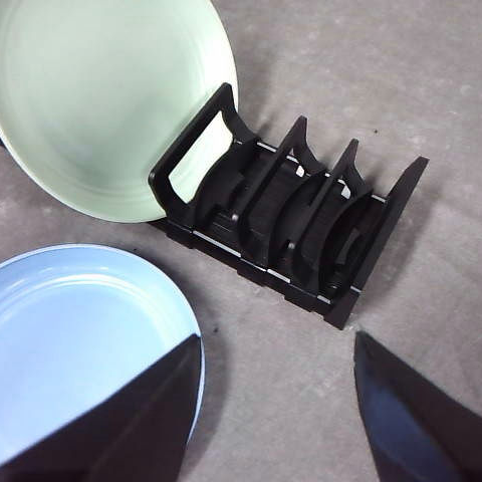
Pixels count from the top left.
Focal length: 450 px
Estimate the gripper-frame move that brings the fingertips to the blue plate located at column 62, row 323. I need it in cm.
left 15.8 cm, down 10.7 cm and forward 18.6 cm

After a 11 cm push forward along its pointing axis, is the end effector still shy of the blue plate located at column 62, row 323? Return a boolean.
true

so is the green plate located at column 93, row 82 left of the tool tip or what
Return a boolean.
true

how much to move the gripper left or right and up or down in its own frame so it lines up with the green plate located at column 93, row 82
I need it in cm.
left 13.2 cm and up 5.9 cm

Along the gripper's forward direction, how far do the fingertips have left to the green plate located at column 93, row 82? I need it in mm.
around 243 mm

